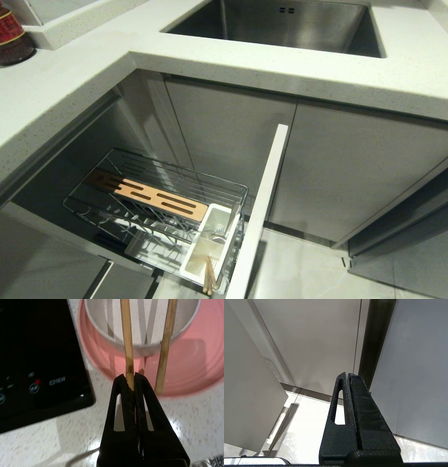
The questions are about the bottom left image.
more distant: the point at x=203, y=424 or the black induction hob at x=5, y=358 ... black induction hob at x=5, y=358
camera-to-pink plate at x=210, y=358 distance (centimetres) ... 20.1
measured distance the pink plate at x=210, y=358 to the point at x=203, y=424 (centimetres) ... 8.2
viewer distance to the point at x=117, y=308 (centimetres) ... 22.8
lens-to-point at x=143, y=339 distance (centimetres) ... 21.9
